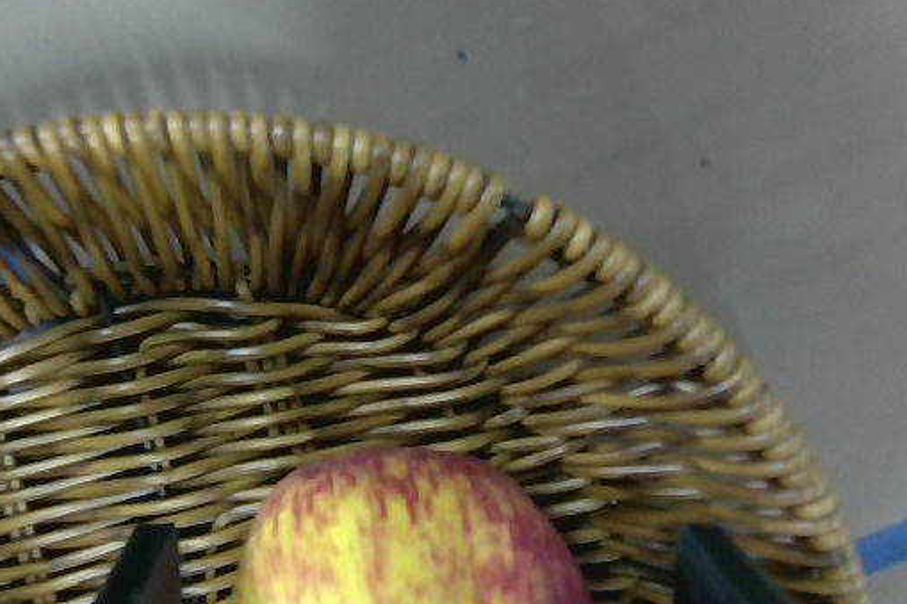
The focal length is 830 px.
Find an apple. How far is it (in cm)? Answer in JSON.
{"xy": [405, 579], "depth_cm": 13.5}
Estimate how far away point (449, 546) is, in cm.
13.9
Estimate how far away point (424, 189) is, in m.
0.14
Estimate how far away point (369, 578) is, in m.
0.14
